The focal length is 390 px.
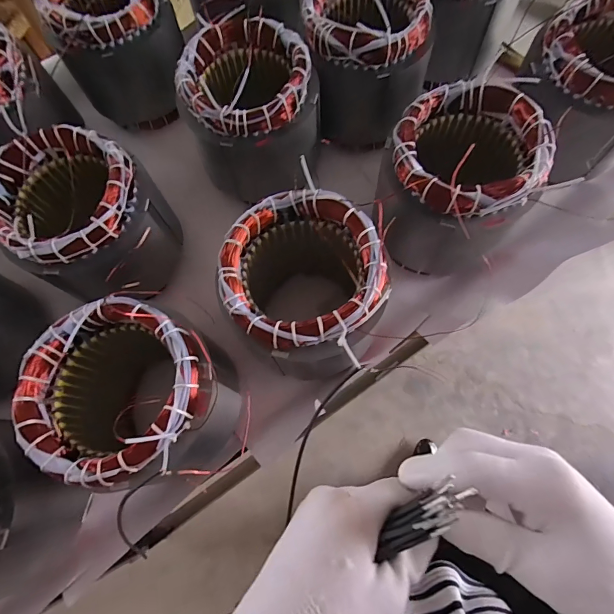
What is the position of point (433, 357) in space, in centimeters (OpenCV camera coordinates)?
(41.6, 16.5, 127.4)

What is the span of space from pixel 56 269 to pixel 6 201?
0.087m

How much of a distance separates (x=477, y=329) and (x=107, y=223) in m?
1.186

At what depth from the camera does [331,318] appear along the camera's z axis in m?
0.298

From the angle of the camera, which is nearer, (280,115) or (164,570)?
(280,115)

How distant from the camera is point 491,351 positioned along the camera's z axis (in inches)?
50.03

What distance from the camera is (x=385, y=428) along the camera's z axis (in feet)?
4.095

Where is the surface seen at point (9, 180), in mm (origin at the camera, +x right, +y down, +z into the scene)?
(-296, -126, 387)

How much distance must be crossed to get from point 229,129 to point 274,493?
3.766 feet

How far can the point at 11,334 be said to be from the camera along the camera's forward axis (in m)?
0.405

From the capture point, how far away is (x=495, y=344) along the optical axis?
4.180ft

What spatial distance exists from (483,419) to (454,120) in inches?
44.26

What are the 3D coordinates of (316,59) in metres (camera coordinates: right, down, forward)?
(0.011, -0.284, 0.445)

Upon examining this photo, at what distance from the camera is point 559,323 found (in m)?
1.333

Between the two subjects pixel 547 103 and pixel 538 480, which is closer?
pixel 538 480

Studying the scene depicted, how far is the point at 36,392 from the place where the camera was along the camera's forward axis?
1.030 ft

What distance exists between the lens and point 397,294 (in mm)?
505

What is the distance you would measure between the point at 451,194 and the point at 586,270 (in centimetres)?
138.1

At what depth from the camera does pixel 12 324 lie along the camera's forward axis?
413 mm

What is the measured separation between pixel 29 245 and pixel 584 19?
0.601 m

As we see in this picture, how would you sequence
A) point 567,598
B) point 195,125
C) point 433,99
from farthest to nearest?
point 195,125 → point 433,99 → point 567,598

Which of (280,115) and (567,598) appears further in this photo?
(280,115)

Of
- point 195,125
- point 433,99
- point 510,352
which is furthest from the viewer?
point 510,352
